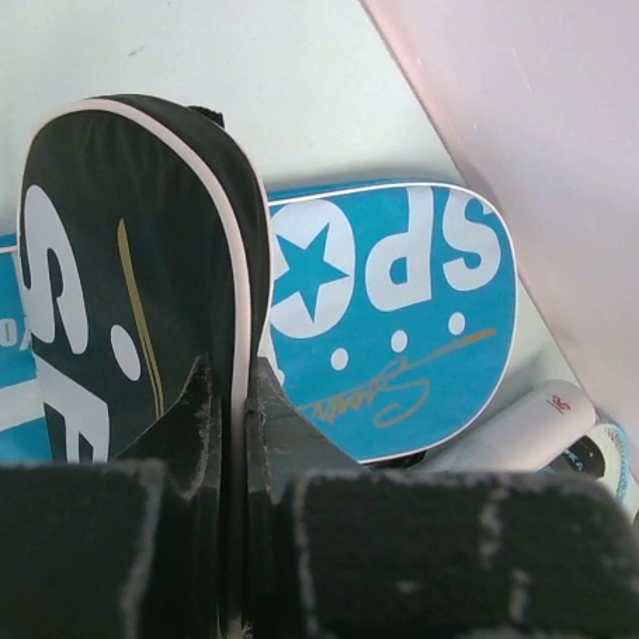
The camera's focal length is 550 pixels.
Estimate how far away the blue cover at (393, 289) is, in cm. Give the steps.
Real span ≈ 23.3 cm
Edge pixels: (393, 183), (393, 457)
Span in pixels = 457 − 183 = 274 px
Depth = focal length × real span / span in pixels = 550 × 23.3 / 274 = 46.8 cm
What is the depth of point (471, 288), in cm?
50.6
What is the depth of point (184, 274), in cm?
15.2
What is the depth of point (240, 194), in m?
0.14
